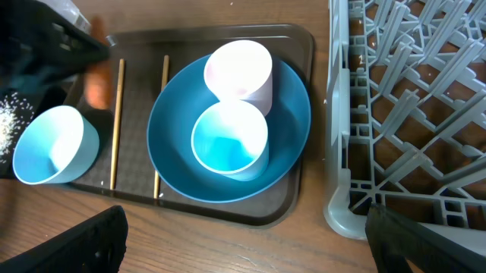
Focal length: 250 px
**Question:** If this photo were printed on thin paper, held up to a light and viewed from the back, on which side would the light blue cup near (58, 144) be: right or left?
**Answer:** right

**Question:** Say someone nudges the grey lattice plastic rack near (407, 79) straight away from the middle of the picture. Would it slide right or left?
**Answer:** right

